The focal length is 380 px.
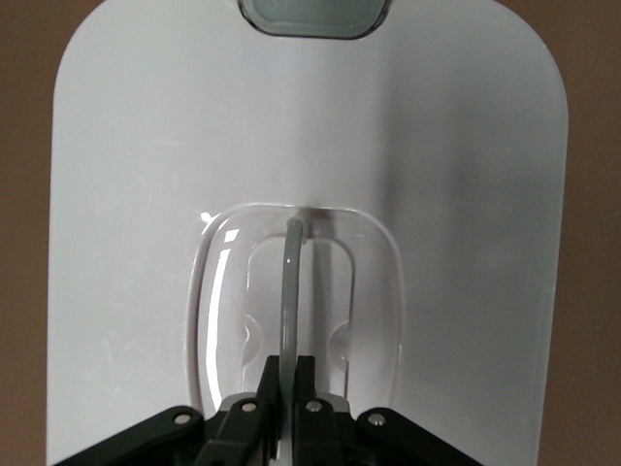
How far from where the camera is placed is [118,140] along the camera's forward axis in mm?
210

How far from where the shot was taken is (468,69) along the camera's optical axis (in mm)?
198

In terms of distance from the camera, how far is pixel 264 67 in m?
0.205

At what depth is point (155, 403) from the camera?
21.7cm

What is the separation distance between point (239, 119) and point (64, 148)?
0.100m

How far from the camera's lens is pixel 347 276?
0.210 m

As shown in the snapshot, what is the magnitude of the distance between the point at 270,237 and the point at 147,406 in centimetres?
12.3

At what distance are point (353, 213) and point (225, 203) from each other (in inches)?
2.91

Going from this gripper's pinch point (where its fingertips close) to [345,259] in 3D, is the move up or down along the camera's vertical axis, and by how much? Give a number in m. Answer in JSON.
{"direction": "up", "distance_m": 0.050}

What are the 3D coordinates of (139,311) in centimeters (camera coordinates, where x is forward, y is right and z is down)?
(22.0, -10.2, 4.3)

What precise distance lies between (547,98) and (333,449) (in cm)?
20.4

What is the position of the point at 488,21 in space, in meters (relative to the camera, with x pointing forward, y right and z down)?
(0.196, 0.092, -0.113)

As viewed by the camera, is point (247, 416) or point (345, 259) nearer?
point (247, 416)

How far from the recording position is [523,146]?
0.201 meters

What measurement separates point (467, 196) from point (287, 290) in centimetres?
11.0

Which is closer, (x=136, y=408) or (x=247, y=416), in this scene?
(x=247, y=416)

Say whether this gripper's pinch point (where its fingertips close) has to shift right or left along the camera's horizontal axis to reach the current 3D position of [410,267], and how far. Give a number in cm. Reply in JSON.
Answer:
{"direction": "right", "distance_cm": 6.4}

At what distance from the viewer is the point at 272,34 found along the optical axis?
20.5cm

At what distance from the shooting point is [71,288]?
8.41 inches

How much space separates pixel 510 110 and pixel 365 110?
0.077 meters

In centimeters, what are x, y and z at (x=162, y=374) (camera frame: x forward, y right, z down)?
(21.8, -8.8, 8.0)

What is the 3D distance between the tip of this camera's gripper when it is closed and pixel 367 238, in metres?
0.087

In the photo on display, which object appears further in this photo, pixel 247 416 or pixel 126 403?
pixel 126 403

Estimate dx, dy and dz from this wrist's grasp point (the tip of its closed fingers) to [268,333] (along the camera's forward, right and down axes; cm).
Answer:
(4.2, -1.4, -0.9)

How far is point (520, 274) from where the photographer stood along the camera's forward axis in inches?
8.17
